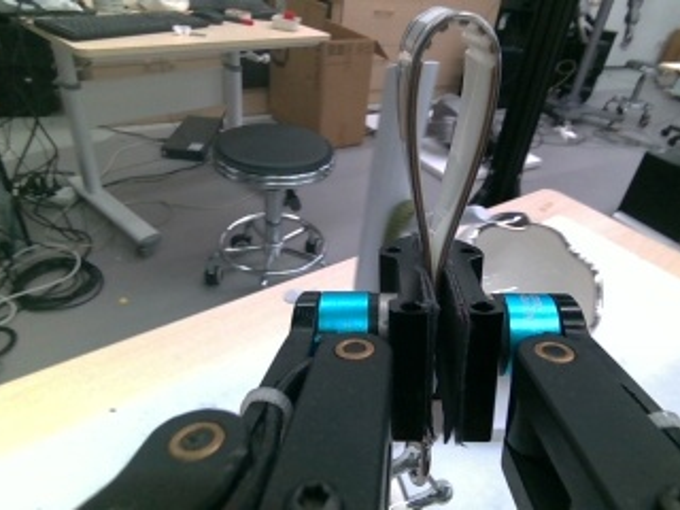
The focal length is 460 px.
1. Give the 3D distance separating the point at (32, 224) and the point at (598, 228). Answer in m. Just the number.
1.661
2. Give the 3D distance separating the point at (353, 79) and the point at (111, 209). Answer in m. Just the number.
1.249
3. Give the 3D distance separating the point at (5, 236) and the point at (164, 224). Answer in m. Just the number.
0.440
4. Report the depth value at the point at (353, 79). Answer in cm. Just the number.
223.0
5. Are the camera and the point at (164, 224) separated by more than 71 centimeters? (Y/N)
Y
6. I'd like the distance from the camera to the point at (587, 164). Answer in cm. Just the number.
262.4
